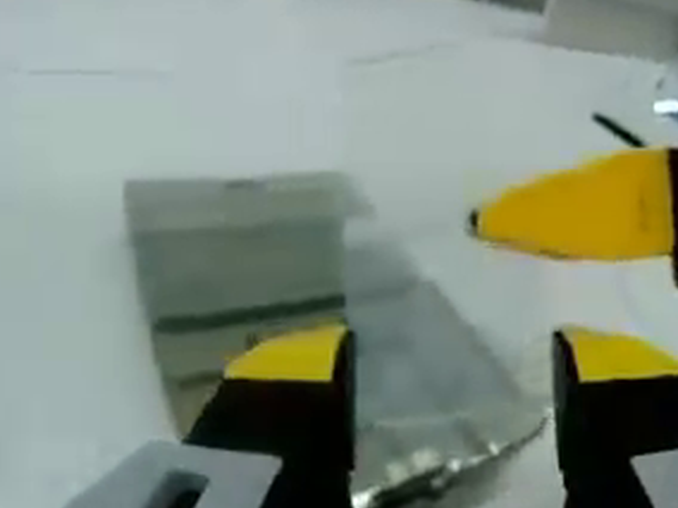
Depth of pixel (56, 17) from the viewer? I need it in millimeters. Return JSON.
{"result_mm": 572}
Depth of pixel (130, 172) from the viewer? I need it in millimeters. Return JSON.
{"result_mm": 386}
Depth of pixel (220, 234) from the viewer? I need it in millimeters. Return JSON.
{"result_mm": 329}
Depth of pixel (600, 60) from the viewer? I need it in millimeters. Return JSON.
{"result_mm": 1086}
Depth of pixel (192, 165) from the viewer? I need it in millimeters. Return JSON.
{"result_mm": 415}
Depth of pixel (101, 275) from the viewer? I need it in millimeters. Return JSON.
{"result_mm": 305}
